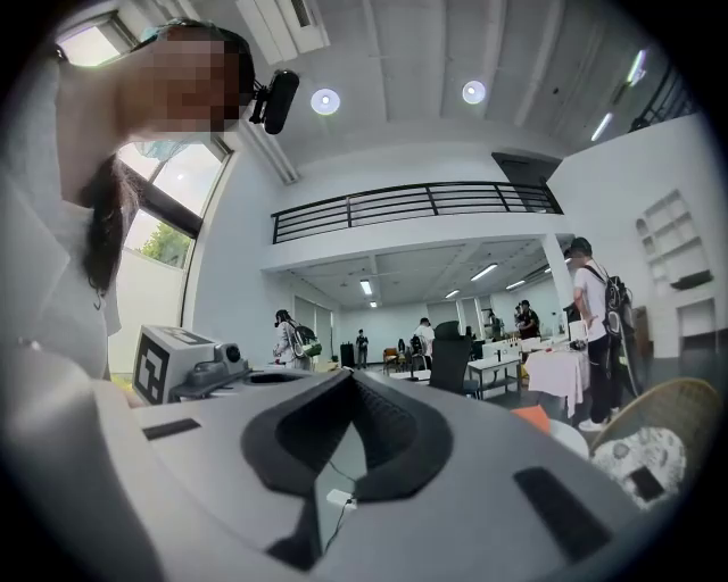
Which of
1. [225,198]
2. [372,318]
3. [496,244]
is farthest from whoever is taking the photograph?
[372,318]

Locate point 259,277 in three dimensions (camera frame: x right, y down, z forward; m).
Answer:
(-1.760, -0.232, 2.836)

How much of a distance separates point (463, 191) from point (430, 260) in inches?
63.21

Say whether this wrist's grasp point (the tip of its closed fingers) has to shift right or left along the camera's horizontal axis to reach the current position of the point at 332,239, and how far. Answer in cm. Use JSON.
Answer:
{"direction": "left", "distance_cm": 41.3}

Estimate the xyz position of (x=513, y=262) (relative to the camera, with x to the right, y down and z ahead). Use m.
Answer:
(4.303, -0.799, 3.764)

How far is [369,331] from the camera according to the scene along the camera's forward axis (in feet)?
19.268

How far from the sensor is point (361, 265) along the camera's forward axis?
3.632 meters

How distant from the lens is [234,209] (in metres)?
2.261

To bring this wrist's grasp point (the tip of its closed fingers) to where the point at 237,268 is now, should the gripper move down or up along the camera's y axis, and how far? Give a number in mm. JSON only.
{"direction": "up", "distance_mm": 392}

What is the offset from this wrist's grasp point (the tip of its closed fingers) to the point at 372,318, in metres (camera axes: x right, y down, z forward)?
(0.510, 0.931, 5.830)

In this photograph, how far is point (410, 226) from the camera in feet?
8.431

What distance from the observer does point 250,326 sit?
8.104 ft

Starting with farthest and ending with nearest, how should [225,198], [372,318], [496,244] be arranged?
[372,318] > [496,244] > [225,198]

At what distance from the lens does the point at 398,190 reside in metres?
2.973

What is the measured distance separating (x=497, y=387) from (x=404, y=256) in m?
2.790

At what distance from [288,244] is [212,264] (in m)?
1.329

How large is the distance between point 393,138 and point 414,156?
732 mm

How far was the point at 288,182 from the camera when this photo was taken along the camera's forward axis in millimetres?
3568

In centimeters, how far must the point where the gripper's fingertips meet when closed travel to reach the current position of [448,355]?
167.4

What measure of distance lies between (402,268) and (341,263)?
4.905 feet

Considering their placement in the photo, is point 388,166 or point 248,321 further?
point 388,166

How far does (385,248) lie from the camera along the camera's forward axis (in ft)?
8.551

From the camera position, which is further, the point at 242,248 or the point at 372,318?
the point at 372,318

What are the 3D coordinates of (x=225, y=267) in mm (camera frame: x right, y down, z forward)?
(-1889, -331, 2090)

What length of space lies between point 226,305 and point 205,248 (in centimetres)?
82.2

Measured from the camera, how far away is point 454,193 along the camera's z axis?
9.222 ft

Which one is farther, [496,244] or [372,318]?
[372,318]
